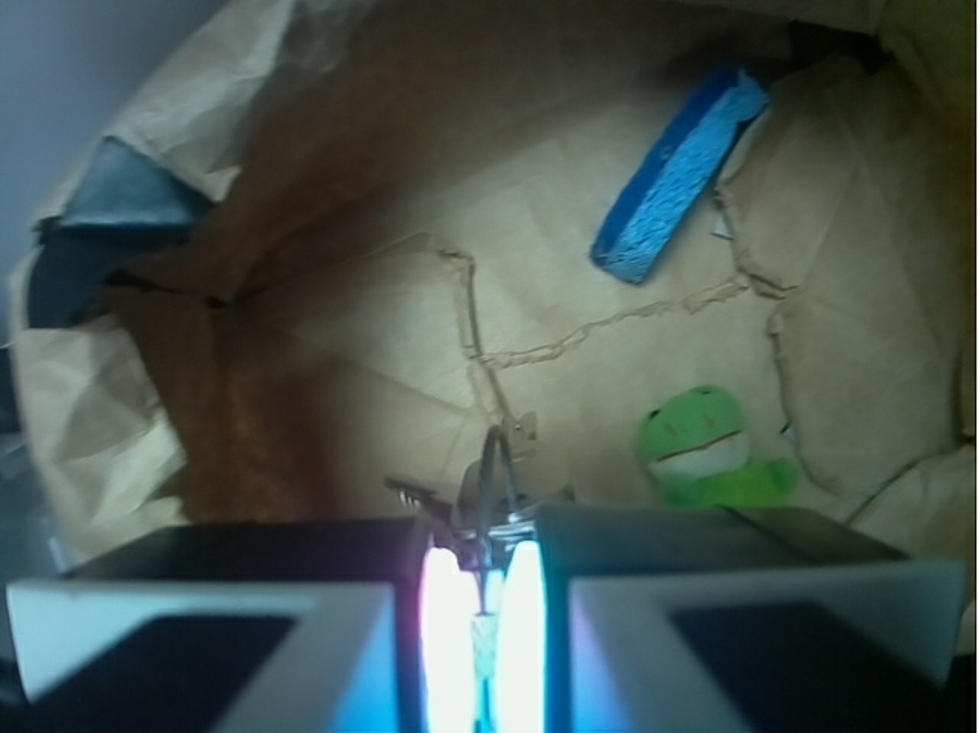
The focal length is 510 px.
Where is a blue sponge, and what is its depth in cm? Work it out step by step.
Position in the image: (682, 174)
Edges: (608, 272), (745, 73)
Apparent size = sqrt((745 - 608)^2 + (272 - 73)^2) = 242 px
Physical size: about 7.5 cm
Depth = focal length * physical size / apparent size = 510 * 7.5 / 242 = 15.8 cm
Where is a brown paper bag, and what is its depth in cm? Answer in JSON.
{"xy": [304, 304], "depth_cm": 19.8}
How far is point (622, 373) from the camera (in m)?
0.186
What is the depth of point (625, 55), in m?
0.170
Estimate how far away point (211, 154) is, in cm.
11.2
